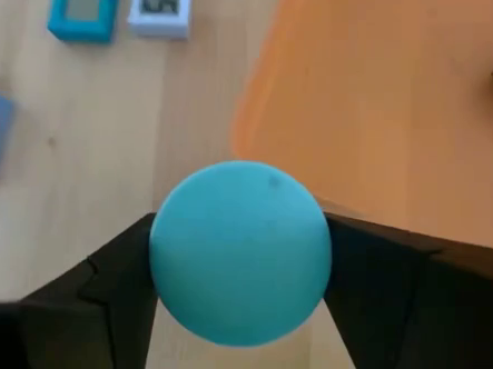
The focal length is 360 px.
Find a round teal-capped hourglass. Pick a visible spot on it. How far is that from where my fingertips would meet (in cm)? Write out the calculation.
Where the fingertips would meet: pixel (238, 229), depth ≈ 10.9 cm
Round teal-capped hourglass: pixel (242, 251), depth ≈ 8.3 cm
Ahead = object depth − fingertip depth = 8.3 − 10.9 = -2.6 cm
Right of the fingertips ≈ -0.2 cm
Down from the fingertips ≈ 0.1 cm
Straight-line distance = √(ahead² + right² + down²) = √((-2.6)² + (-0.2)² + 0.1²) = 2.6 cm
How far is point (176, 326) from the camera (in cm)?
19.9
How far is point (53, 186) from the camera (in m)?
0.21
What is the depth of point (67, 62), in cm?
22.0
